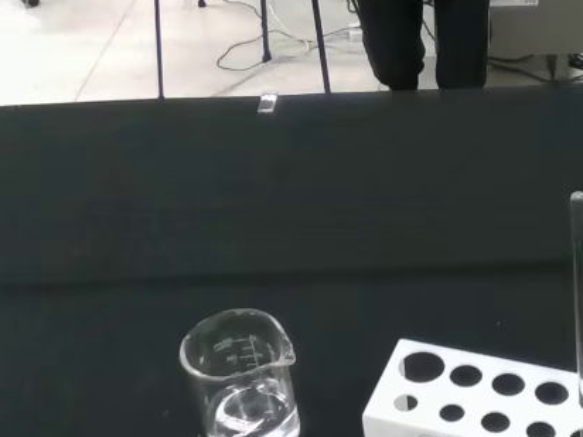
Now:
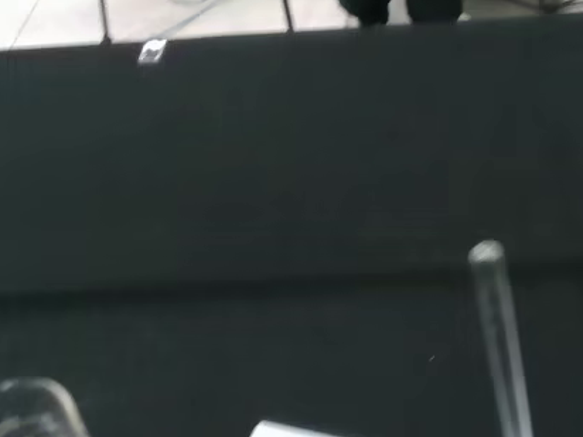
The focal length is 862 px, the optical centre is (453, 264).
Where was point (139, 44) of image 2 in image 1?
[254, 98]
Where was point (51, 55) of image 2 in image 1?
[186, 106]
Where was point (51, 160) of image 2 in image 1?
[199, 183]
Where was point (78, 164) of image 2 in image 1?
[221, 187]
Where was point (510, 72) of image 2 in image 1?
[546, 127]
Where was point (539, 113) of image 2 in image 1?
[570, 157]
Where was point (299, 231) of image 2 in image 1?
[393, 236]
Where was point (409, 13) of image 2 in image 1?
[437, 82]
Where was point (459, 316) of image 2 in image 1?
[516, 295]
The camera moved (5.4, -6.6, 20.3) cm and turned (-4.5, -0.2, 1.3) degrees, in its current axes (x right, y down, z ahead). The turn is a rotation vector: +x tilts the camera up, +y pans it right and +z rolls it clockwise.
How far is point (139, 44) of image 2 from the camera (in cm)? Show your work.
Same point in image 1: (254, 98)
Lens distortion: small
Corrected for the turn = (254, 98) rotated by (4.5, 0.2, -1.3) degrees = (249, 31)
Shift in x = 249 − 139 = 110 px
Pixels from centre = 249 − 453 = -204 px
Depth = (focal length × move right − pixels from centre × move ahead) / shift = (862 × 5.4 − (-204) × 20.3) / 110 = (4654.8 − (-4141.2)) / 110 = 8796 / 110 = 80.0 cm
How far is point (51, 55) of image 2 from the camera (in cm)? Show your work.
Same point in image 1: (186, 106)
Lens distortion: too large to triangulate
Estimated depth ≈ 79.6 cm
